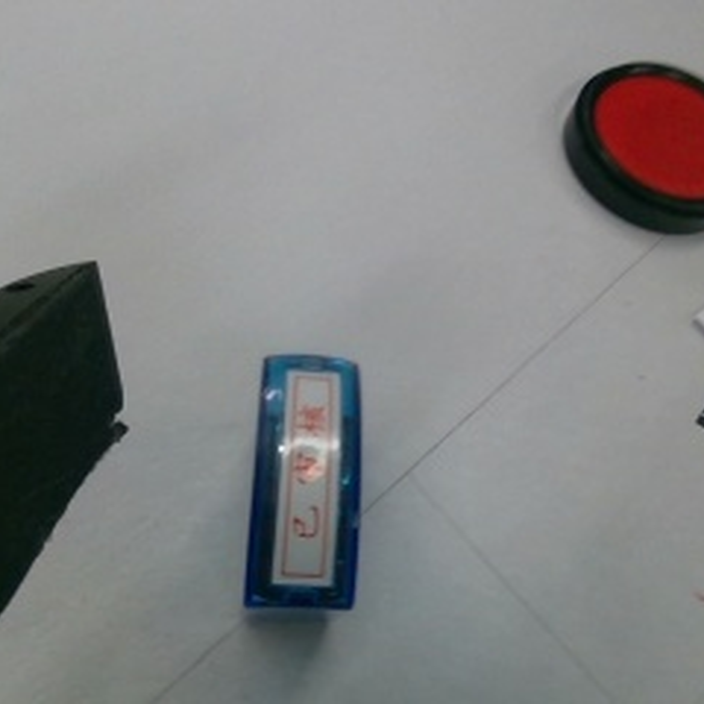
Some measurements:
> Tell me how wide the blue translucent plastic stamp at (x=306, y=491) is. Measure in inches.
0.7 inches
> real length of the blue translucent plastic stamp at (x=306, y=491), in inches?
1.8 inches
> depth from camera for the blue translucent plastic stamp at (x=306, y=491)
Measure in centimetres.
11.1 centimetres
